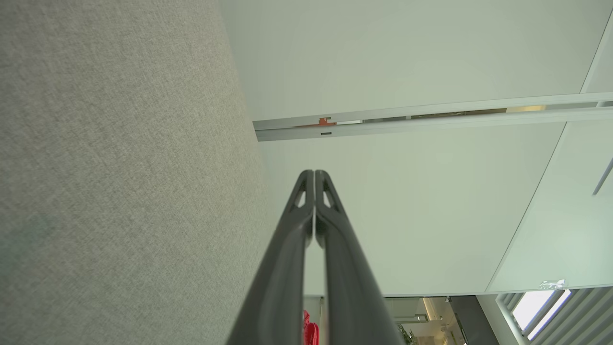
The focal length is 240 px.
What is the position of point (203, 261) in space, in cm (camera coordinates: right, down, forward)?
(-10.7, 10.2, 23.7)

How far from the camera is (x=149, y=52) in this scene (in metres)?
0.183

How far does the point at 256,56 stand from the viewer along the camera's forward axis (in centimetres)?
63.8

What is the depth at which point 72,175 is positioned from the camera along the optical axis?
12.5 cm

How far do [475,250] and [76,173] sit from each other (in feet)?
4.416

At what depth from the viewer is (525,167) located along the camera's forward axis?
0.815 metres

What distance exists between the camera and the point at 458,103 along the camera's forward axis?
2.256ft

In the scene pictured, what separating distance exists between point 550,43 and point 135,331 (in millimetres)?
1002

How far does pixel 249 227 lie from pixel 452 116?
2.361ft

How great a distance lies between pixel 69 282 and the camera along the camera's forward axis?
12.0 cm

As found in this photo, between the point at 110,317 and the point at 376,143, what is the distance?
743 mm

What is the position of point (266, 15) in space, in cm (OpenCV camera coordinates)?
(-10.2, -37.6, 58.5)

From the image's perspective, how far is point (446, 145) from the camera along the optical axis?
2.524 ft

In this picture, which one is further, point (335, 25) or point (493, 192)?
point (493, 192)

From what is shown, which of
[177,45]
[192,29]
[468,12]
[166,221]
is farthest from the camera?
[468,12]

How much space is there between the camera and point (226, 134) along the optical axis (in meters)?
0.303

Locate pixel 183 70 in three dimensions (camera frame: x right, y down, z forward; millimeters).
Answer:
(-121, -91, 225)

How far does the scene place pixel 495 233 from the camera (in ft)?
3.235

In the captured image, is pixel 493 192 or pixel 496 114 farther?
pixel 493 192

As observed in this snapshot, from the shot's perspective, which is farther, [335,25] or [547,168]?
[547,168]

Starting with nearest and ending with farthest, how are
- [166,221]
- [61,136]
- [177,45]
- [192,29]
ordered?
1. [61,136]
2. [166,221]
3. [177,45]
4. [192,29]

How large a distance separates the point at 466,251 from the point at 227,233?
1.172m

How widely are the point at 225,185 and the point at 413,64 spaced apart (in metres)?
0.603
